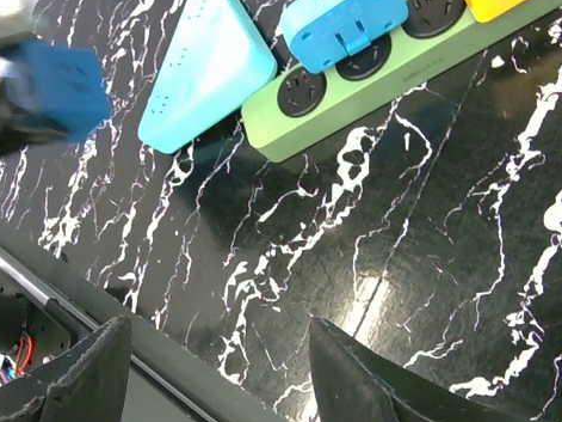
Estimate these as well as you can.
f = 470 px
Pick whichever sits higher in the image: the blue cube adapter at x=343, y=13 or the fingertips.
The blue cube adapter at x=343, y=13 is higher in the image.
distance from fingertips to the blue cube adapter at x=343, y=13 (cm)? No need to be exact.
About 20 centimetres straight-line.
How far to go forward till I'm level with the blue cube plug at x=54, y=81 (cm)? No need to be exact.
25 centimetres from the fingertips.
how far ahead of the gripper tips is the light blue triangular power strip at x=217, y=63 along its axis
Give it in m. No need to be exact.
Approx. 0.26 metres.
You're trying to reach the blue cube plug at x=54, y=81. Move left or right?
The blue cube plug at x=54, y=81? left.
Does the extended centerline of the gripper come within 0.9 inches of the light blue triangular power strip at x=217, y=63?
No
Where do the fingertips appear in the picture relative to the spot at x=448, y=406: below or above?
The fingertips appear above the spot at x=448, y=406 in the picture.
